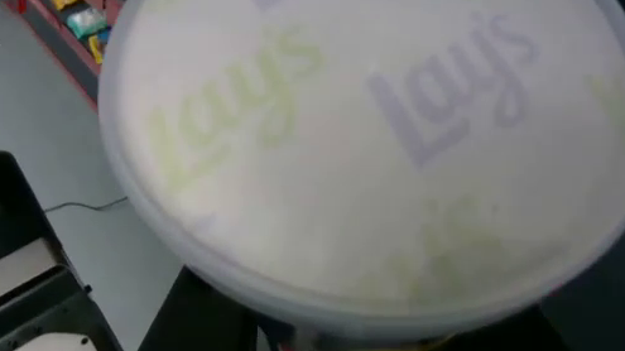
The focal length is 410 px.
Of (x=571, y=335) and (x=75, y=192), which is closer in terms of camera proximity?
(x=571, y=335)

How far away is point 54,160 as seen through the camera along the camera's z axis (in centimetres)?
162.2

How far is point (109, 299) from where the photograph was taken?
131.2 cm

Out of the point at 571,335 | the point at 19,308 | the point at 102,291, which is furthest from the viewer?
the point at 102,291

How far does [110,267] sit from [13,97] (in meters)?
1.076

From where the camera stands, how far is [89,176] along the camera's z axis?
156.3 centimetres

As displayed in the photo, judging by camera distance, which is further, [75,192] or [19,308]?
[75,192]

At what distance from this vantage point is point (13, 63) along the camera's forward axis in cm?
199.6

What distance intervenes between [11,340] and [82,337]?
80 millimetres

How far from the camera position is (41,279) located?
0.469m

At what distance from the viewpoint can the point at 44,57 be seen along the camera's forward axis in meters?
1.994

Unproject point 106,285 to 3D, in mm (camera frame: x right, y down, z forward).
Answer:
(-681, 366, 1336)

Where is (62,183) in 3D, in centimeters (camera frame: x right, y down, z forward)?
(-96.4, 3.2, 155.5)

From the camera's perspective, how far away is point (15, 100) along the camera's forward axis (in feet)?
6.031

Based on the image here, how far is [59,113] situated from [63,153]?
245 mm

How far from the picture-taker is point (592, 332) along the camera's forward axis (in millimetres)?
274

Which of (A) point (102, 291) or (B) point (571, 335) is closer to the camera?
(B) point (571, 335)

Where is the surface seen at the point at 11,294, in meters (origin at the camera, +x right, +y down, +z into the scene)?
(-0.342, 0.136, 0.455)

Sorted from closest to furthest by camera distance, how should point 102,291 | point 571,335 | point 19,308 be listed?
1. point 571,335
2. point 19,308
3. point 102,291

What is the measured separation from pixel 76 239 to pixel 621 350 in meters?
1.576

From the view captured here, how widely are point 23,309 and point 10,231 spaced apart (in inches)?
4.33

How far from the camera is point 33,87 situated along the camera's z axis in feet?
6.158

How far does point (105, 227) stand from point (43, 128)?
0.624 metres
